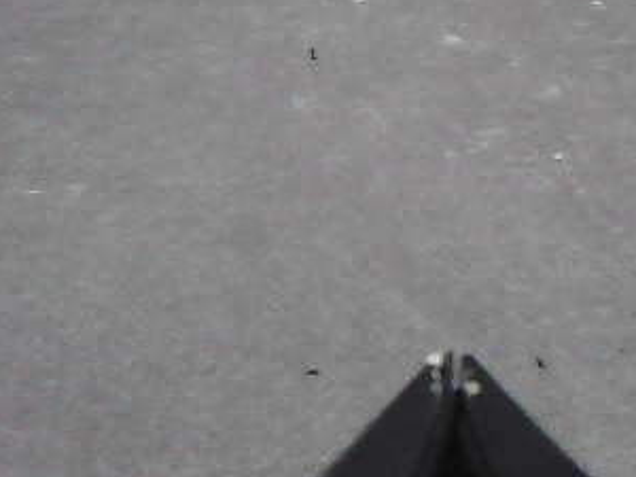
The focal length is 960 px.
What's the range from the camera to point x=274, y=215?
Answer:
0.399 m
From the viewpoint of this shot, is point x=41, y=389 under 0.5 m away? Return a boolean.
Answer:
True
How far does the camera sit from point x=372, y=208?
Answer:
0.398 m
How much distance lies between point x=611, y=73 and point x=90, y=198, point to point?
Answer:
0.266 m
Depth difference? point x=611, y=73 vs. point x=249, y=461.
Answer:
0.196 m
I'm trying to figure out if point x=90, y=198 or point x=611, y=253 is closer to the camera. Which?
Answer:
Point x=611, y=253
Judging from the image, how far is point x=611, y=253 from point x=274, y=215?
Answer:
0.137 m
